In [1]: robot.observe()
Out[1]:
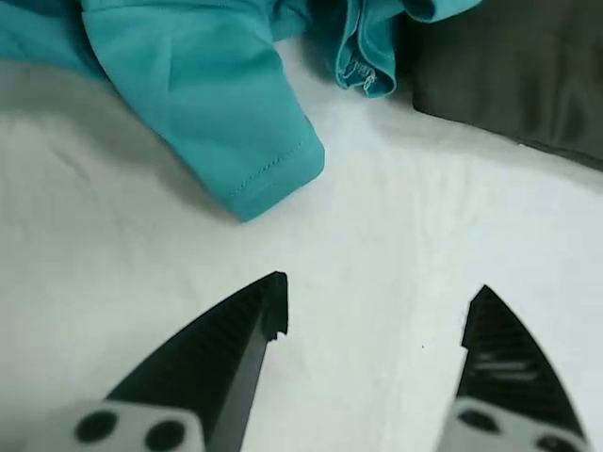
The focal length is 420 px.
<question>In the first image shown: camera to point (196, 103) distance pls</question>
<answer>Approximately 16.1 centimetres</answer>
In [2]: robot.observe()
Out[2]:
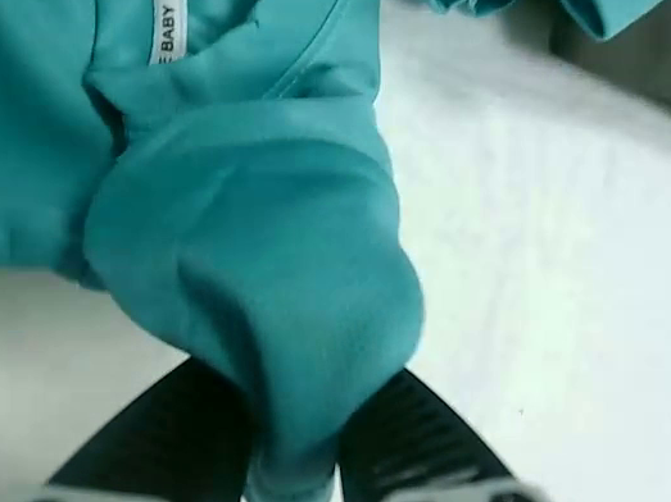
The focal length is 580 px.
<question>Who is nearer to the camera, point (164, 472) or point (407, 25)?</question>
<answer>Point (164, 472)</answer>
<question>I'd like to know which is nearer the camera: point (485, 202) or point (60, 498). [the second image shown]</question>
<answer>Point (60, 498)</answer>
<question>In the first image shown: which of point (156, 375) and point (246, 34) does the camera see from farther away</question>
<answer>Point (246, 34)</answer>
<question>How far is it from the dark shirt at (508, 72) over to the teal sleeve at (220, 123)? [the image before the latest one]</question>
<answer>Approximately 12.2 centimetres</answer>
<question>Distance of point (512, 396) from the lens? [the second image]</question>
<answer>Approximately 18.4 centimetres</answer>
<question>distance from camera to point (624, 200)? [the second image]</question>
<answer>Approximately 18.9 centimetres</answer>
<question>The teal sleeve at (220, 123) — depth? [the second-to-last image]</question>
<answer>Approximately 16.5 centimetres</answer>
